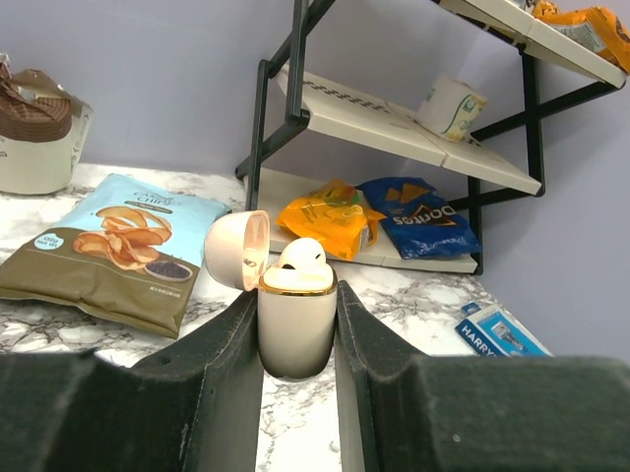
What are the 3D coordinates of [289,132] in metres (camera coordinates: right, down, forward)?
(-0.037, -0.145, 0.517)

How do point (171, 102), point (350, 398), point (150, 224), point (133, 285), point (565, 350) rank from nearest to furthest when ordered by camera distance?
point (350, 398)
point (133, 285)
point (150, 224)
point (171, 102)
point (565, 350)

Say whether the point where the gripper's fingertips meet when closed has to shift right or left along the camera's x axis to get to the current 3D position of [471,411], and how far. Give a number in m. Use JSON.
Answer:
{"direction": "right", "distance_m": 0.019}

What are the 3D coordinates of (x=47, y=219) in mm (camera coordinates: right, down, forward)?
(-348, -27, 492)

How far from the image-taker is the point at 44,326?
14.98 inches

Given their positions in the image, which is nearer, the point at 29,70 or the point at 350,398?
the point at 350,398

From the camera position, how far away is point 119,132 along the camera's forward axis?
62.3 centimetres

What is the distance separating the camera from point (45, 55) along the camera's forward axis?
20.20 inches

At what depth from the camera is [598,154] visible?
26.97 inches

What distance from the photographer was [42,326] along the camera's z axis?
38.0cm

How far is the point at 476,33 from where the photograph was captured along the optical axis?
2.677 feet

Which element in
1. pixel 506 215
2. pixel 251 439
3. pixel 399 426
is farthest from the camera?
pixel 506 215

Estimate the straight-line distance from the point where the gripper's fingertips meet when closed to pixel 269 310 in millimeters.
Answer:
44

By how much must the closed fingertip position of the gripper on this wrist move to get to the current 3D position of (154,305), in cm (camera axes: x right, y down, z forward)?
(-16.8, 5.0, 26.1)

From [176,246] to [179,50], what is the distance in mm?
323

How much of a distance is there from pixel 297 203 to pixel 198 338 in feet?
1.700

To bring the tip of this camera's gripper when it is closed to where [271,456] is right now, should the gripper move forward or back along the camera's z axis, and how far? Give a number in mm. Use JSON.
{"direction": "forward", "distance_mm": 218}

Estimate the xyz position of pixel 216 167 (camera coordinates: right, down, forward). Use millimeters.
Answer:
(-197, -142, 747)

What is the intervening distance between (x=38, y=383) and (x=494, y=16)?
0.580 meters

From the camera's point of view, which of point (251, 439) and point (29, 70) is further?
point (29, 70)

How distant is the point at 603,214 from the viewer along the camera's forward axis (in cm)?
67.9

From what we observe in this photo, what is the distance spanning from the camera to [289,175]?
80.4cm

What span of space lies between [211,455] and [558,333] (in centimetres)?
83.7

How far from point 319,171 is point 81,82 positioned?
46.6 centimetres

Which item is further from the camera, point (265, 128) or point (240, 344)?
point (265, 128)

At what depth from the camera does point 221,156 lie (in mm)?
737
